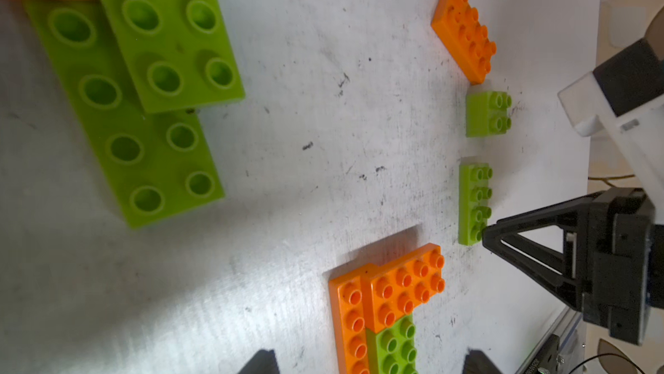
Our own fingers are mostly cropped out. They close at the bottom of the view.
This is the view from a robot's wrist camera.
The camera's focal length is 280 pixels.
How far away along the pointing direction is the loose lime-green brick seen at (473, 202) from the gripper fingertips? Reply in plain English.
Around 14.5 centimeters to go.
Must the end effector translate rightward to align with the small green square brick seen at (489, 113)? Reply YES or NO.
YES
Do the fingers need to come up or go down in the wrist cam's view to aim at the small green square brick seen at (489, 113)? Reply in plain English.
Direction: up.
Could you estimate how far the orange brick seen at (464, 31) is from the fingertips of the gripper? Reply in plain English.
Approximately 20.0 centimeters.
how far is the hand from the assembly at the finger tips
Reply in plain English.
The assembly is 7.3 centimeters away.
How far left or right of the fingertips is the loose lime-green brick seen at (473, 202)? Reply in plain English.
Around 8.5 centimeters to the right.
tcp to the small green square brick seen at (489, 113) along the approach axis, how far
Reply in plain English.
Close to 16.0 centimeters.
